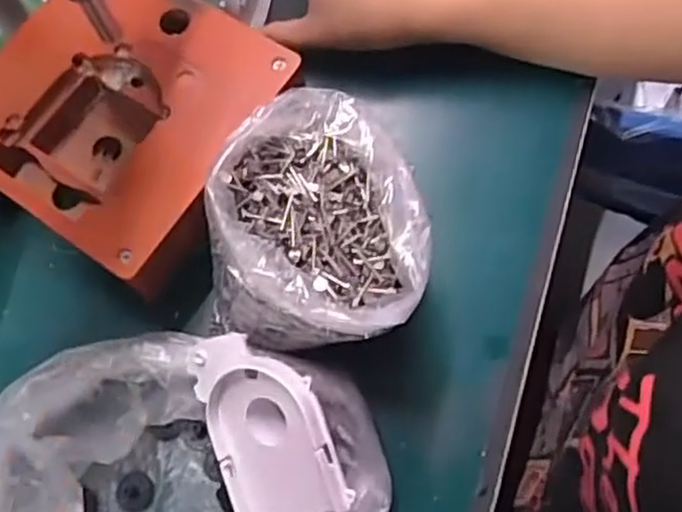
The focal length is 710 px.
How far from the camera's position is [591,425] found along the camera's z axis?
297 mm

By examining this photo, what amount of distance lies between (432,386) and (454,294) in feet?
0.179

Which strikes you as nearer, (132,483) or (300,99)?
(300,99)

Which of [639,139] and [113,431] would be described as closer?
[113,431]

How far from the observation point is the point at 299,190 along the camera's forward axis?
0.342 meters

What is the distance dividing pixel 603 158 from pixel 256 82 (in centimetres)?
35.8

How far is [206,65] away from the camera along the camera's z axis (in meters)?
0.380

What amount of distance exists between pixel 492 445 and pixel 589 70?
0.756 ft

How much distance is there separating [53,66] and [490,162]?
0.874 ft

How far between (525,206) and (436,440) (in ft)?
0.484

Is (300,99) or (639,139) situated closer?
(300,99)

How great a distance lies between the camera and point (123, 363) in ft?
1.198

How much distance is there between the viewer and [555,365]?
0.469 metres

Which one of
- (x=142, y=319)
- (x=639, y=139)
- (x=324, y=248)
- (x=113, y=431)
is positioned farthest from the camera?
(x=639, y=139)

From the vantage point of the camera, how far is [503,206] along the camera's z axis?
1.424 ft

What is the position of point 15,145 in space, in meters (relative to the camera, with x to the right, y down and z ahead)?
(-0.179, -0.061, 0.383)

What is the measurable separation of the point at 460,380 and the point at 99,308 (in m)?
0.224

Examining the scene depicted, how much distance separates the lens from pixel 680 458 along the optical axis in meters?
0.240

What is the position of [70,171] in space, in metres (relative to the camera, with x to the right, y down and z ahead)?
(-0.149, -0.046, 0.385)

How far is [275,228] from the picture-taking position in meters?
0.338

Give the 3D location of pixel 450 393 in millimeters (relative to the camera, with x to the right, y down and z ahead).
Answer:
(59, 74, 391)

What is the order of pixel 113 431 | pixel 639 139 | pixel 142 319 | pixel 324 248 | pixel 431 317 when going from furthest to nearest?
pixel 639 139 → pixel 142 319 → pixel 431 317 → pixel 113 431 → pixel 324 248

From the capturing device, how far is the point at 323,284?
323mm
